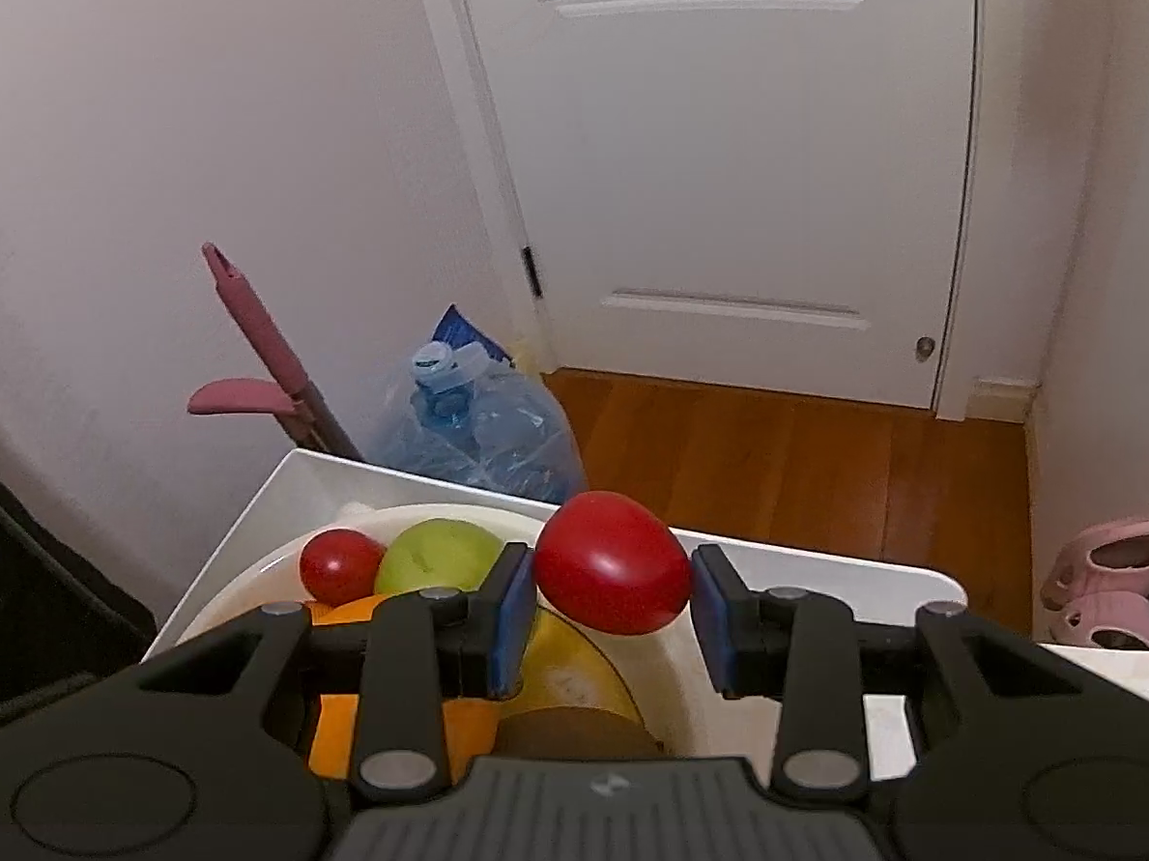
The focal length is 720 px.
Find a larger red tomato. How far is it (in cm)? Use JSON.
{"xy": [613, 575], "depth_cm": 12.8}
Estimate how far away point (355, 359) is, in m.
1.004
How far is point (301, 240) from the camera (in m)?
0.864
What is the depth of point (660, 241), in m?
1.205
